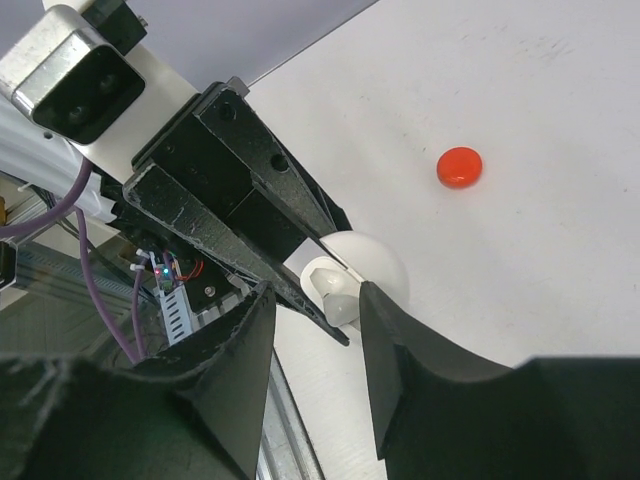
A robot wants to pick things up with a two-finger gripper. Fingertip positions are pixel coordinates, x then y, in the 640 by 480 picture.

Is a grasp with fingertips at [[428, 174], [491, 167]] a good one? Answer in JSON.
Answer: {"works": true}

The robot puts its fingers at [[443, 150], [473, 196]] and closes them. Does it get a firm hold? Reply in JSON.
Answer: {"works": true}

